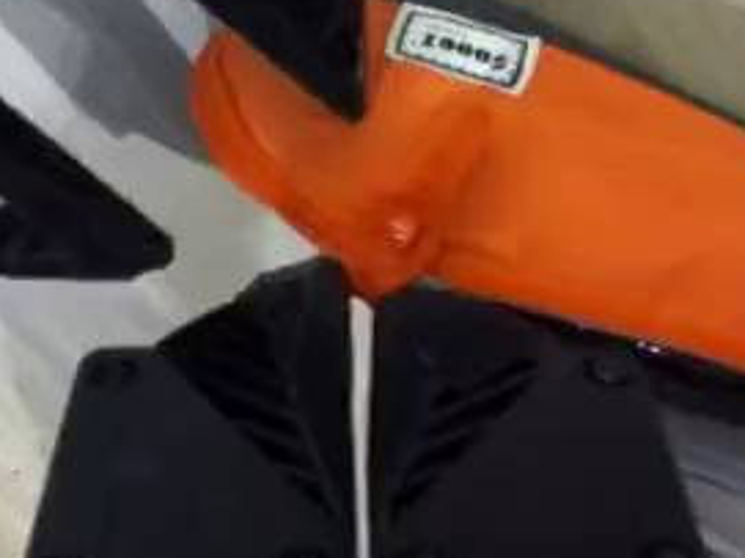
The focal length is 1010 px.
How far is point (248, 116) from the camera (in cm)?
23.8
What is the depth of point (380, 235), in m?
0.217
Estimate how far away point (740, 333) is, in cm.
22.3
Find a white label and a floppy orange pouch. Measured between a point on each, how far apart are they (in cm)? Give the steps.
White label: pixel (465, 48), depth ≈ 25.1 cm
Floppy orange pouch: pixel (540, 182), depth ≈ 23.3 cm
Offset across the image ≈ 3.8 cm
Depth offset = 25.1 - 23.3 = 1.8 cm
Total distance = √(offset across the image² + depth offset²) = √(3.8² + 1.8²) = 4.2 cm
